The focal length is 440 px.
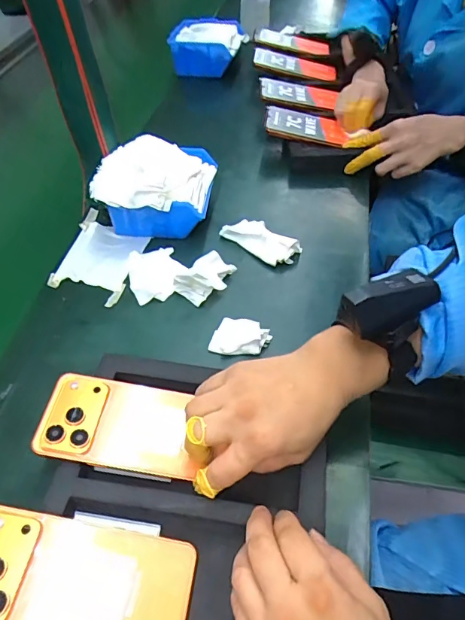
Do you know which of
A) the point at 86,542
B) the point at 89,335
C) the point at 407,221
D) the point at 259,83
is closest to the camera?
the point at 86,542

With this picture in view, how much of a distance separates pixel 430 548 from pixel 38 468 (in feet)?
1.33

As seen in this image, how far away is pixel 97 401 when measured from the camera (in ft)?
1.28

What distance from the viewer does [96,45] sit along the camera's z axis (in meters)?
2.09

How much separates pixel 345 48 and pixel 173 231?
0.51 meters

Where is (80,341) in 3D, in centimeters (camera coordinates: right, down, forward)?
(-16.7, 3.4, 48.1)

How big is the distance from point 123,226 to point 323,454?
37.7 centimetres

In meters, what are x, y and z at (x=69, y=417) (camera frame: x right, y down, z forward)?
(-0.140, 0.092, 0.376)

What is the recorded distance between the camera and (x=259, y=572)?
0.27 metres

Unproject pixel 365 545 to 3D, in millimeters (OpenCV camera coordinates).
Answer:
(106, 187, 348)

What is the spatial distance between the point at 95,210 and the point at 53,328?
0.640ft

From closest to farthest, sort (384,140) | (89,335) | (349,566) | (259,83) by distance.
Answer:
(349,566), (89,335), (384,140), (259,83)

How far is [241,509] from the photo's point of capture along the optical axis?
338 millimetres

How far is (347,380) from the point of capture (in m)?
0.34

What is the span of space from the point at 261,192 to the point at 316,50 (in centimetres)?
42.2

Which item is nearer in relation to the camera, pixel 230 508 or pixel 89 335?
pixel 230 508

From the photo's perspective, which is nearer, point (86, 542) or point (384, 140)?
point (86, 542)

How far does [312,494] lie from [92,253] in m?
0.40

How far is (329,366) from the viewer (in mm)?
337

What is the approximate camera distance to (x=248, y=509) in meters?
0.34

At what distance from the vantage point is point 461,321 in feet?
1.05

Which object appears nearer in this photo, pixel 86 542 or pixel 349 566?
pixel 349 566

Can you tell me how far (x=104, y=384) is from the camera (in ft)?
1.31
